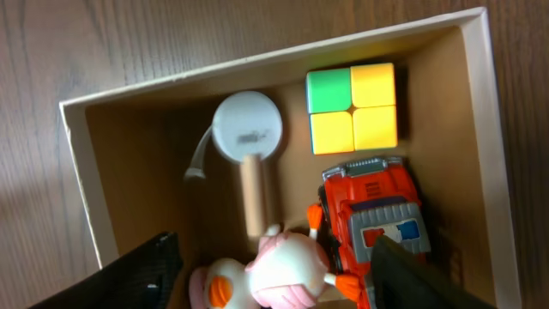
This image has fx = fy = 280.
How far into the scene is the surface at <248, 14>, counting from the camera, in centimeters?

The surface at <248, 14> sits about 21.4 centimeters away.

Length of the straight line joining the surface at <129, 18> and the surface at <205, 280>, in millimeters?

Around 215 millimeters, point to point.

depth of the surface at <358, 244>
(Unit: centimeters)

That's 15.5 centimeters.

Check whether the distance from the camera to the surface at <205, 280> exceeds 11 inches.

No

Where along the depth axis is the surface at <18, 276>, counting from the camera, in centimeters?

The depth is 26.2 centimeters.

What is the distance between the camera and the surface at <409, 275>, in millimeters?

Looks like 69 millimeters.

